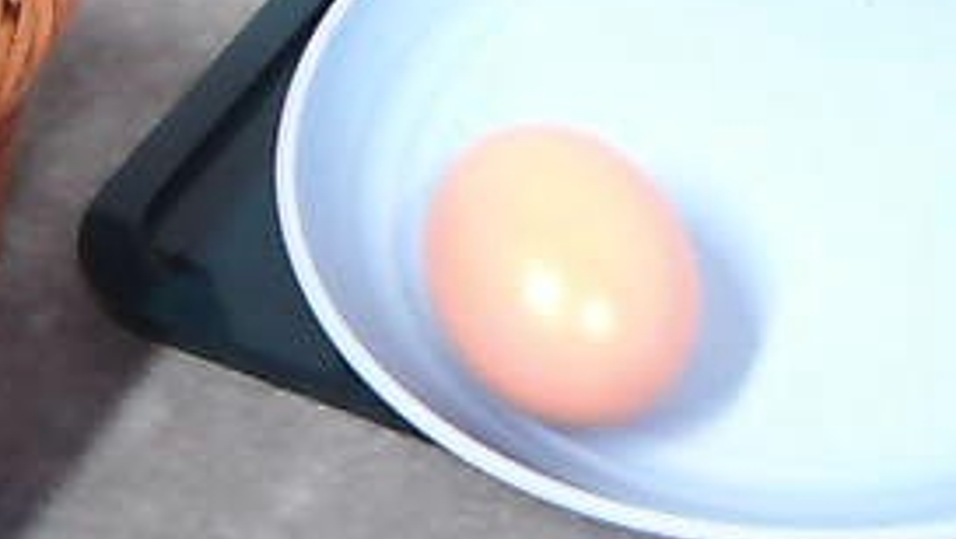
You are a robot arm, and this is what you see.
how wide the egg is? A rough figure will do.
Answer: 5 centimetres
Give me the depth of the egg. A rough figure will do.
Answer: 25 centimetres
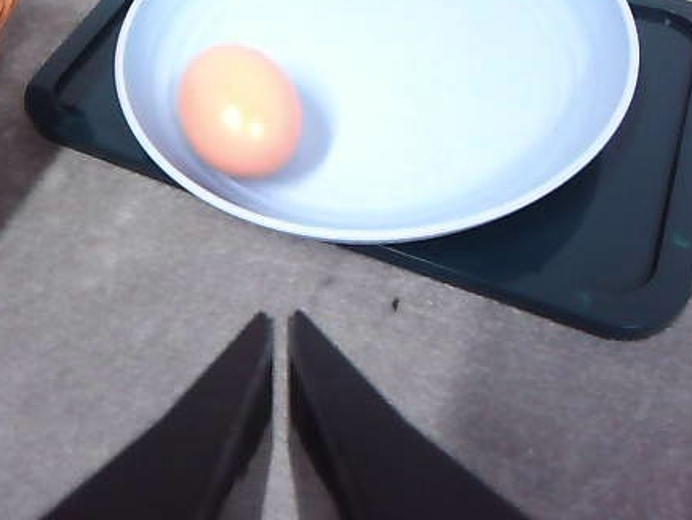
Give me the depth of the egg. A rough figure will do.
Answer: 25 centimetres
